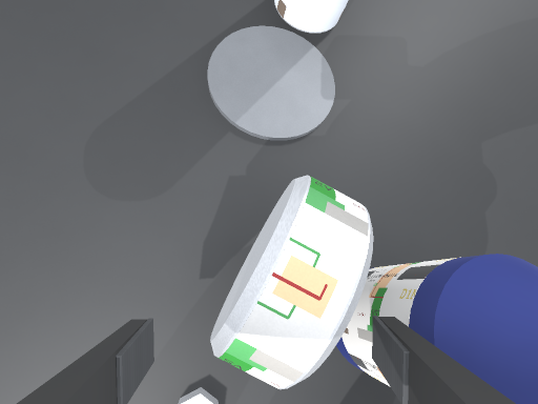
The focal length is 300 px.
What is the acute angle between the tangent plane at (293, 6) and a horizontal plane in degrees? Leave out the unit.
90
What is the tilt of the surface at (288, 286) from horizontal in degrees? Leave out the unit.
11
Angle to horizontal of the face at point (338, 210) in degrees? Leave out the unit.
33
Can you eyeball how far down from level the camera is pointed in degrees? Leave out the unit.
71
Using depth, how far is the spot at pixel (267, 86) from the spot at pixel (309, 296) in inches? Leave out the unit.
6.1
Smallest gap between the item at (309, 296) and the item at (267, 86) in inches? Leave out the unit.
2.0
